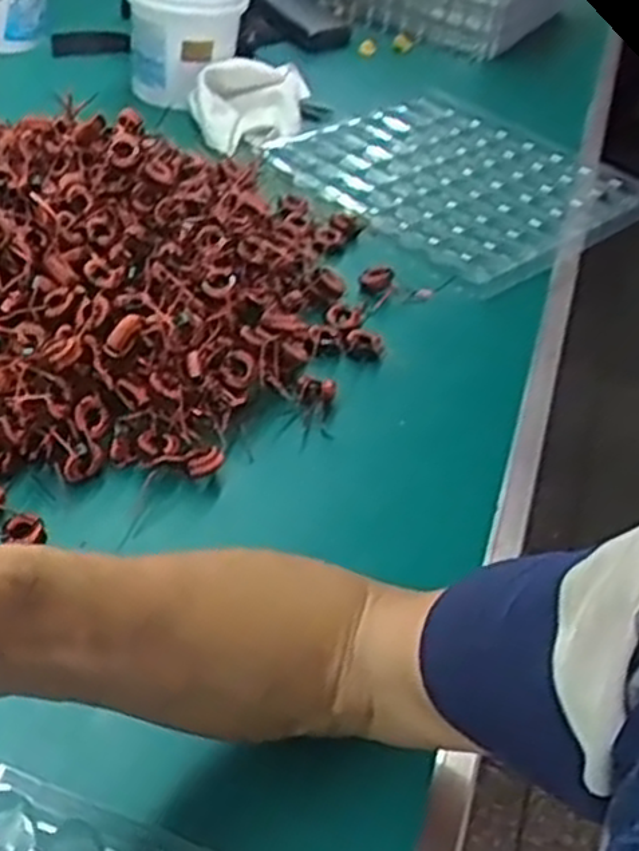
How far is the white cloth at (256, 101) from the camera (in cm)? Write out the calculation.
Opposite edges: (189, 96), (310, 96)
Real size ≈ 12.6 cm
Size in pixels = 310 - 189 = 121 px
Focal length ≈ 970 px
Distance from the camera = focal length * real size / size in pixels = 970 * 12.6 / 121 = 101.0 cm
